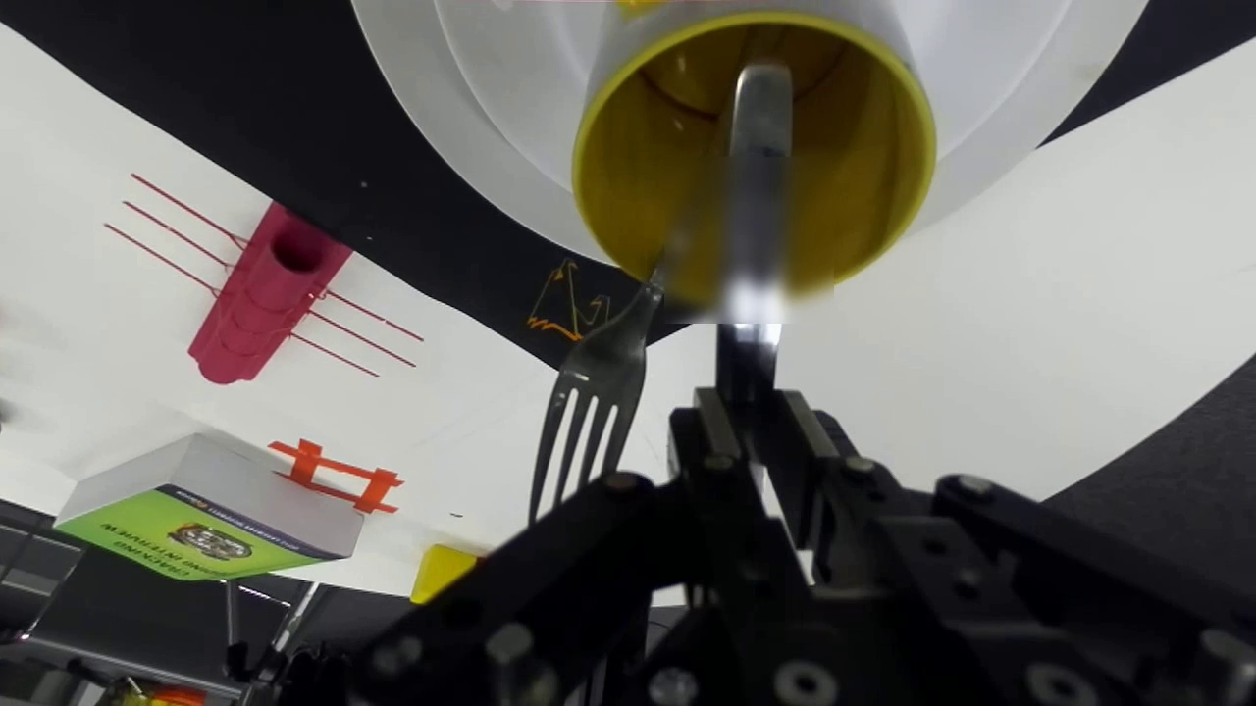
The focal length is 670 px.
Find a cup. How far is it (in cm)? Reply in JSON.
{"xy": [682, 91], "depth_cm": 23.1}
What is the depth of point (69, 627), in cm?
181.0
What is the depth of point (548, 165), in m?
0.258
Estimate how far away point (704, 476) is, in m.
0.121
